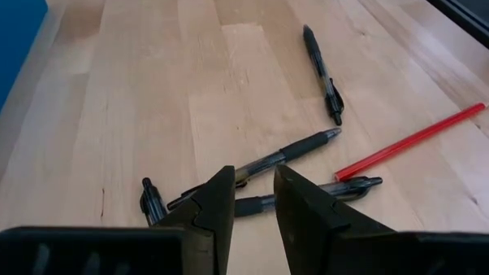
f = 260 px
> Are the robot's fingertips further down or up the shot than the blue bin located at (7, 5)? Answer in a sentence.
The robot's fingertips are further down in the shot.
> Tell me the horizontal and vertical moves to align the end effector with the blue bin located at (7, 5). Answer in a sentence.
Shift 0.218 meters left and 0.082 meters up.
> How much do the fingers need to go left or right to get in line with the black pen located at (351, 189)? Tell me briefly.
Probably 0.070 meters right.
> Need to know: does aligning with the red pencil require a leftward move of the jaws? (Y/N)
N
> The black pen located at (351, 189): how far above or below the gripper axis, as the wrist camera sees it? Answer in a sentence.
You need 0.042 meters down.
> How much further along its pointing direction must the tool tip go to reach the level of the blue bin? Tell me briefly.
Roughly 0.169 meters ahead of the tips.
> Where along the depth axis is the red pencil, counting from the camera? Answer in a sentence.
It's roughly 0.199 meters from the lens.
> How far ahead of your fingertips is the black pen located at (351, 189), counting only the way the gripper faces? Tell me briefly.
Roughly 0.056 meters.
